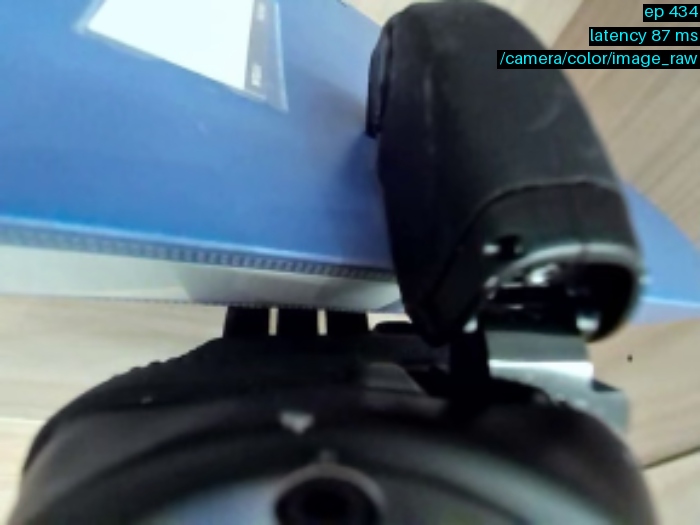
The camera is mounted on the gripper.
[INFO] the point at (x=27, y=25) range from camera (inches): 2.8
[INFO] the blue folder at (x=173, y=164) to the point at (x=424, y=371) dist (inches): 2.7
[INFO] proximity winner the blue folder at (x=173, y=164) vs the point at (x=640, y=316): blue folder at (x=173, y=164)
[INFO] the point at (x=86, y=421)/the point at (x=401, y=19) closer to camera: point at (x=86, y=421)
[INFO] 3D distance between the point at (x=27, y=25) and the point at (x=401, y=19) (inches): 3.4
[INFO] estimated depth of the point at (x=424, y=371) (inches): 2.8
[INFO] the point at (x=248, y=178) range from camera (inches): 2.8
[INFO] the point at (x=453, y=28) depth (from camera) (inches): 3.1
